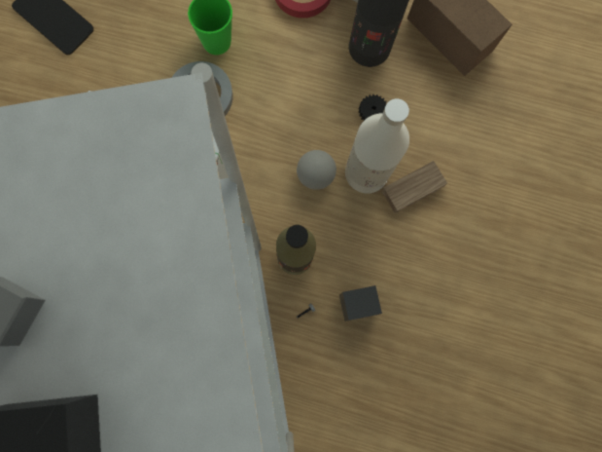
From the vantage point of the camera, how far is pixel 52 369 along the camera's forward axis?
32.8 cm

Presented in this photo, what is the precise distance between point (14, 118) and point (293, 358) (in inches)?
29.70

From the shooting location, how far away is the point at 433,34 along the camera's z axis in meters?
1.11

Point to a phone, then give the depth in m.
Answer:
(53, 18), 1.123 m

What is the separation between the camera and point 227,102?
108.5 cm

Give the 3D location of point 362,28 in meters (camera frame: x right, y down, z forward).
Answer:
(0.098, -0.317, 1.013)

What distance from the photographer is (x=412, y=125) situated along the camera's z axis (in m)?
1.11

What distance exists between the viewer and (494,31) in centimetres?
103.7

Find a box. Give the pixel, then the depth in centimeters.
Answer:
(457, 18), 104.0 centimeters

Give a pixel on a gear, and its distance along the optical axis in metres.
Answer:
[371,105], 1.097 metres

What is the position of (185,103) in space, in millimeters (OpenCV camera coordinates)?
(-66, -70, 355)

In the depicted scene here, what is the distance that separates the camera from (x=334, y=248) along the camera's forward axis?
1069mm

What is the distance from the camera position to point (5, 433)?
0.903 feet

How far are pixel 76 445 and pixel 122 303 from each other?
0.255 ft

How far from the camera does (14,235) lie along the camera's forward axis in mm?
340

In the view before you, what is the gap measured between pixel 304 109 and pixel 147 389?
2.759 feet

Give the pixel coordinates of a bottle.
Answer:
(381, 6)

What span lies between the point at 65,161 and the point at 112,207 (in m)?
0.04
